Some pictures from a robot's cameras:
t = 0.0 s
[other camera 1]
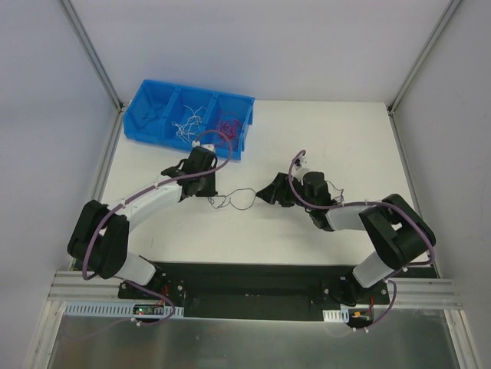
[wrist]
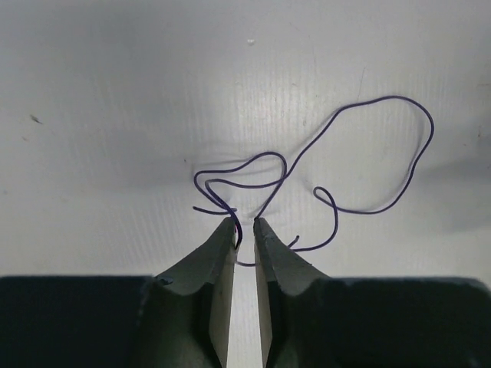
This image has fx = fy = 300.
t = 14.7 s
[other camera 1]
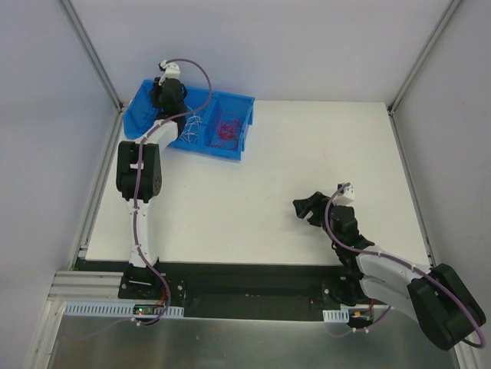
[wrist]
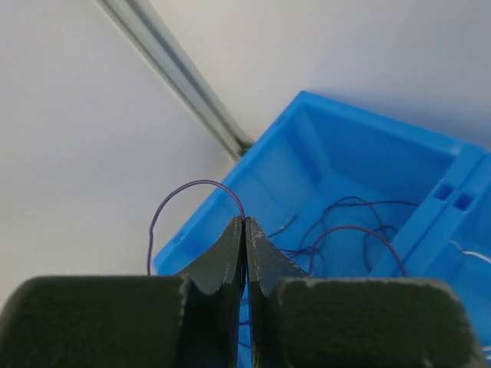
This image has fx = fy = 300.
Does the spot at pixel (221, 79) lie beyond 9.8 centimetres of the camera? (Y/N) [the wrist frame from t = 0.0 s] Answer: Y.
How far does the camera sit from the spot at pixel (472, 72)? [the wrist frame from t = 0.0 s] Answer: Roughly 20.8 centimetres.
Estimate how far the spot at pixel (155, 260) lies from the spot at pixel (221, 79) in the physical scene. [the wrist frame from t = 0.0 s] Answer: Roughly 13.1 centimetres.
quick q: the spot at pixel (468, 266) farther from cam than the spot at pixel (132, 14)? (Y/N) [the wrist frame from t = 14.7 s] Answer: N.
